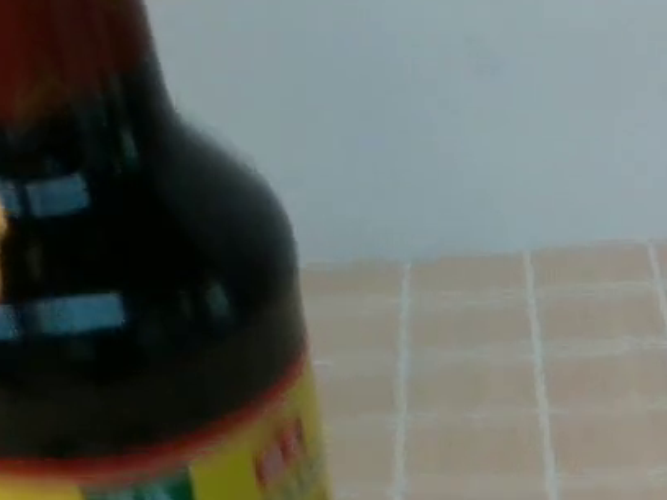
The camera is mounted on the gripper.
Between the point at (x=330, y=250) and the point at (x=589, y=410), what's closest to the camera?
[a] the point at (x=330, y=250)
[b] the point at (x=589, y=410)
b
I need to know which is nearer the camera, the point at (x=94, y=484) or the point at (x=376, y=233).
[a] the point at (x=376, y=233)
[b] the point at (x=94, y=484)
b
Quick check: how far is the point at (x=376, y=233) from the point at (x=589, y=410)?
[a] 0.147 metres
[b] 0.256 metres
a
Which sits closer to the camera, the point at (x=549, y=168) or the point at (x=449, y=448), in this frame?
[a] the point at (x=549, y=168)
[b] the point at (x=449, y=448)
b
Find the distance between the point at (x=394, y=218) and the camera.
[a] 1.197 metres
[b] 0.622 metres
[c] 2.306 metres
b
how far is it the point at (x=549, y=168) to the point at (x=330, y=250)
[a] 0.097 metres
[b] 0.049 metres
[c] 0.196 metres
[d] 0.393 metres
a
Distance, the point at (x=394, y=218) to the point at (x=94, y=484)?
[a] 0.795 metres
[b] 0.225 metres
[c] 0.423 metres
c
